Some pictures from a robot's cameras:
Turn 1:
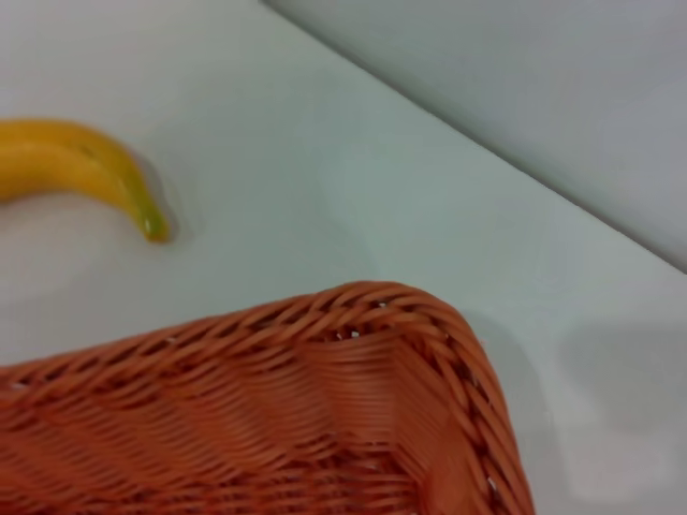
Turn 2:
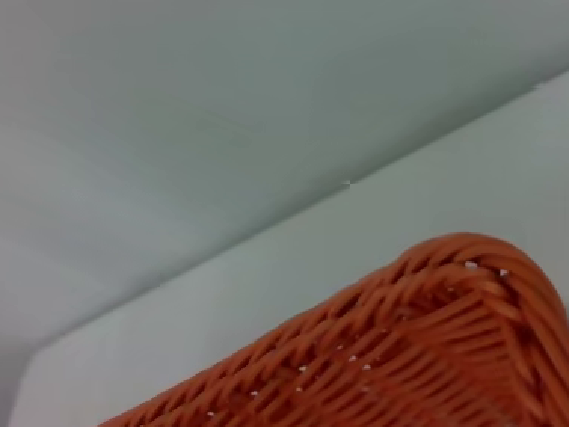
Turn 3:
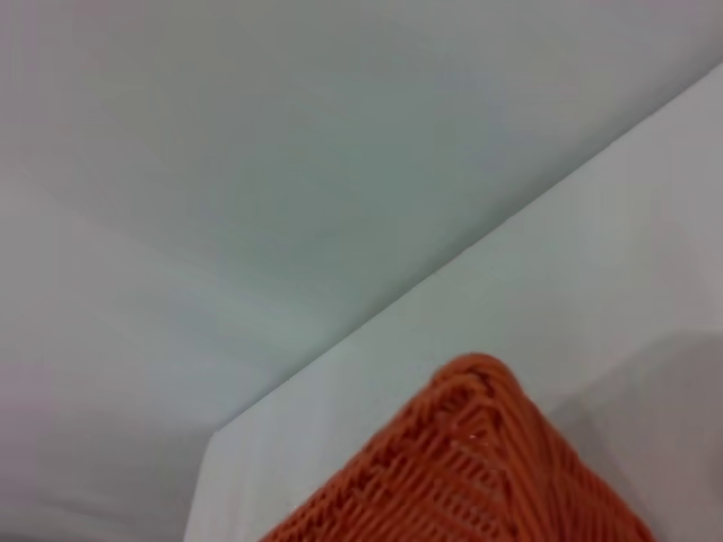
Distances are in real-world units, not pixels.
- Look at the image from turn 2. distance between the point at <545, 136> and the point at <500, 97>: 5.9 cm
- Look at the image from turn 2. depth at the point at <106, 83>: 47.4 cm
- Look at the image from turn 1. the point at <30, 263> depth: 33.3 cm
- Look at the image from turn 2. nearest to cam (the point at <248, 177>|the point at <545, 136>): the point at <545, 136>
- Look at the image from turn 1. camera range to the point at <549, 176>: 35.6 cm
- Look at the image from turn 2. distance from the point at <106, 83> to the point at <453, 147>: 17.9 cm
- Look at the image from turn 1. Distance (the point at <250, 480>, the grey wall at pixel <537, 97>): 21.7 cm
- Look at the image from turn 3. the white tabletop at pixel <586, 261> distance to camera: 34.8 cm
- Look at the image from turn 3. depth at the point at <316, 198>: 43.6 cm
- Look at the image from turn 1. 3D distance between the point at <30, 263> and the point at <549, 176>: 27.6 cm
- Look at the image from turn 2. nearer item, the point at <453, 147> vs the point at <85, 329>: the point at <453, 147>
